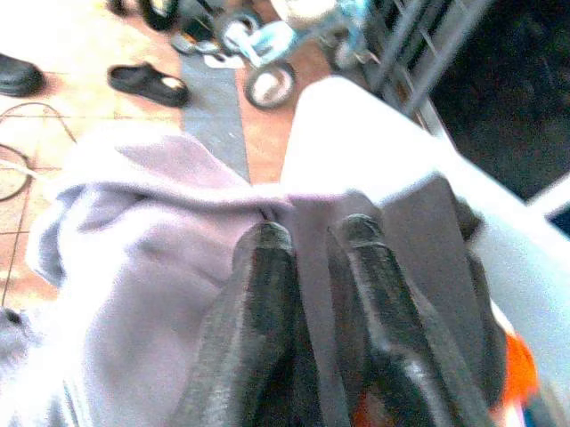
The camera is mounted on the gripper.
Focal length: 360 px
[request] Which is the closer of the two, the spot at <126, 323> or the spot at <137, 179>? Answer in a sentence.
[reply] It looks like the spot at <126, 323> is nearer.
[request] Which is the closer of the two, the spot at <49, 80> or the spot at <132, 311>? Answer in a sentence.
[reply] It looks like the spot at <132, 311> is nearer.
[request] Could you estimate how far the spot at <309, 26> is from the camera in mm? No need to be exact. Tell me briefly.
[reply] Somewhere near 1080 millimetres.
